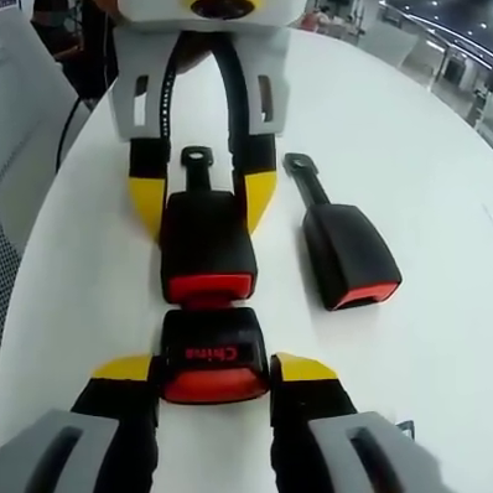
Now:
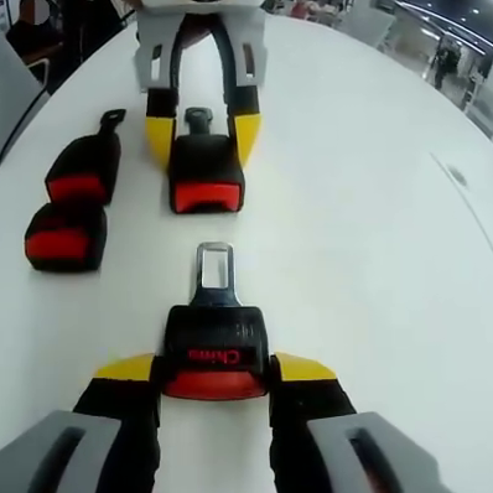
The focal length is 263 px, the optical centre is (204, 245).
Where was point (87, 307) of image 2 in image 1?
[244, 437]
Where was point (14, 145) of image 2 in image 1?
[55, 177]
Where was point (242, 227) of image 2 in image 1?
[377, 318]
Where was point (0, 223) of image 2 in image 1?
[66, 309]
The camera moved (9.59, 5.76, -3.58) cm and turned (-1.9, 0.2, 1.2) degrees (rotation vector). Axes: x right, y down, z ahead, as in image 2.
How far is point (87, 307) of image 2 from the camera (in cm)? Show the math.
In image 1: (244, 437)
Lens distortion: too large to triangulate
Depth ≈ 14.9 cm
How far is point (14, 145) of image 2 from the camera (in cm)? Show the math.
In image 1: (55, 177)
Lens distortion: too large to triangulate
Depth ≈ 25.4 cm
